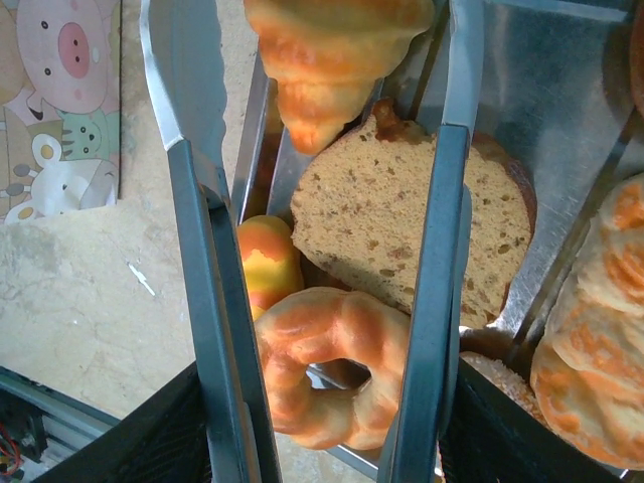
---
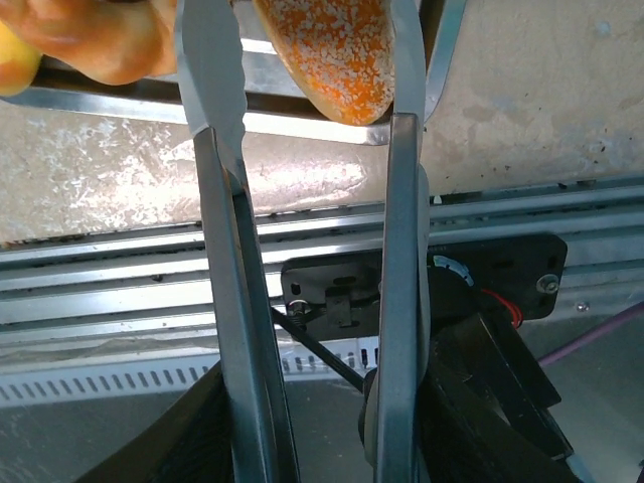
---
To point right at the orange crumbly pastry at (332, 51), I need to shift 1 millimeter right and 66 millimeters up.
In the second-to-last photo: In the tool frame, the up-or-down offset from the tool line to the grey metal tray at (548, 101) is 48 millimeters up.
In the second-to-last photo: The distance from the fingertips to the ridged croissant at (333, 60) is 122 millimeters.
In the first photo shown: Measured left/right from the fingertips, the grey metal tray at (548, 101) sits 93 millimeters right.
